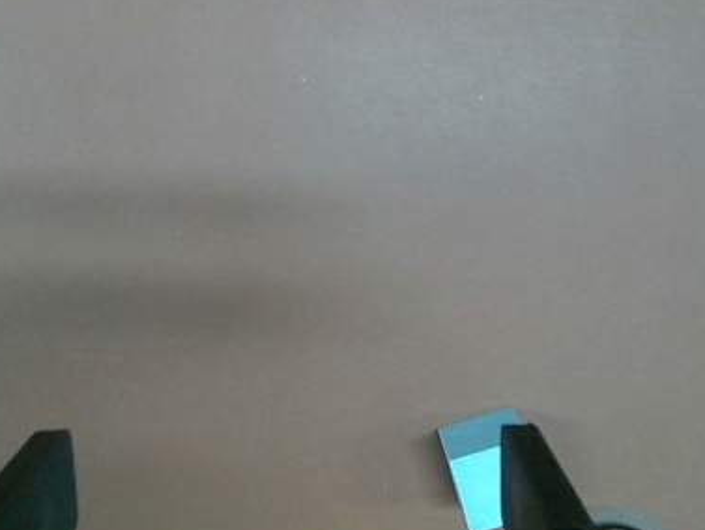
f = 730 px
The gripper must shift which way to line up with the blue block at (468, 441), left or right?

right

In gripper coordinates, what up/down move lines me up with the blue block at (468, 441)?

18.5 cm down

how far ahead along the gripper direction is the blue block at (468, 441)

approximately 35.7 cm

